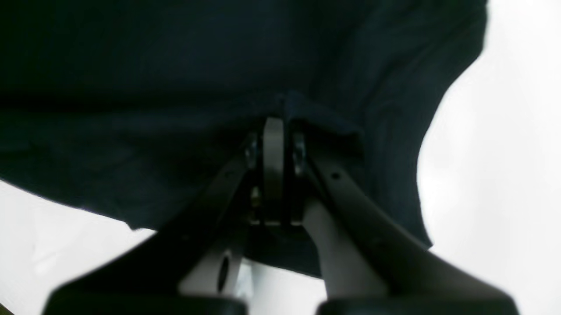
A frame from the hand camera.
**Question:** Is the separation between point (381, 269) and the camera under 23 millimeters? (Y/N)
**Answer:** N.

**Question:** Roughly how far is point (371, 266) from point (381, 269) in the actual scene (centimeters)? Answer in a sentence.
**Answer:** The vector from point (371, 266) to point (381, 269) has a length of 0.2 centimeters.

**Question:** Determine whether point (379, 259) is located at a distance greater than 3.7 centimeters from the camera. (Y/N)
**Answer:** Y.

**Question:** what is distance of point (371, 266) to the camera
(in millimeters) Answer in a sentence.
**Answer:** Point (371, 266) sits 52 millimeters from the camera.

